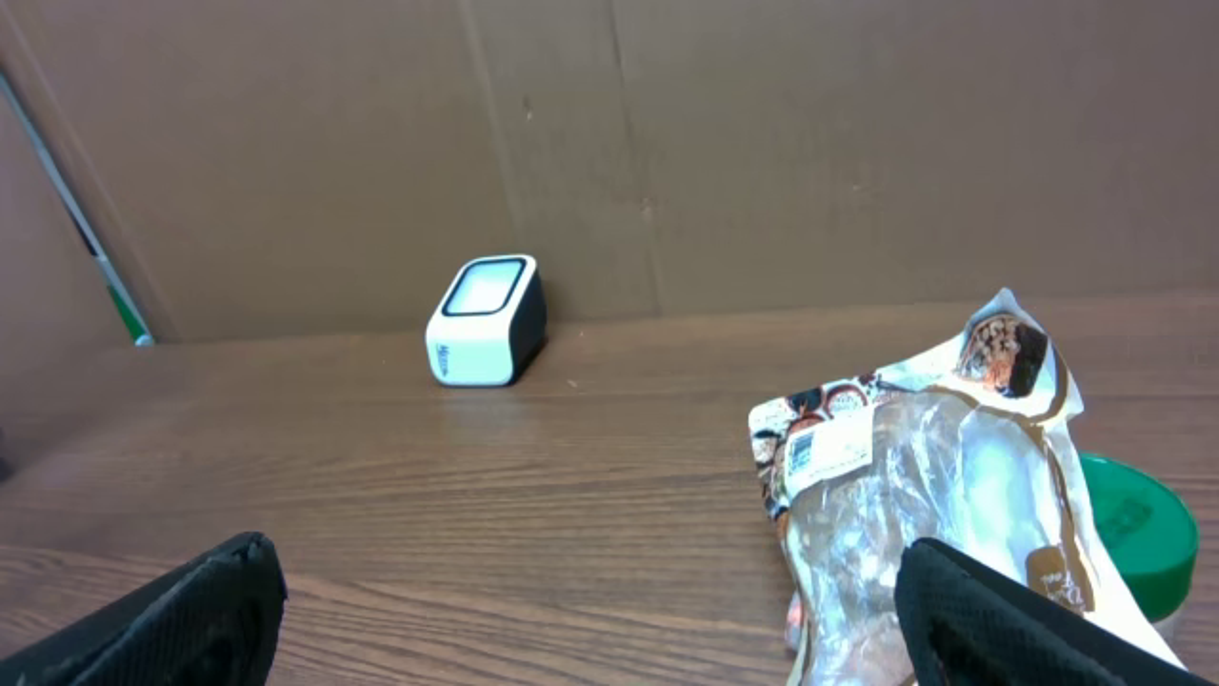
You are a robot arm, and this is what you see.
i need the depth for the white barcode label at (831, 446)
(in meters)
0.267 m
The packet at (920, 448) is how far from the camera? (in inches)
9.3 in
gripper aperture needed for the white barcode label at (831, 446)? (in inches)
1.7 in
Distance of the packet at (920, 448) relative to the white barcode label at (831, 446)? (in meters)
0.039 m
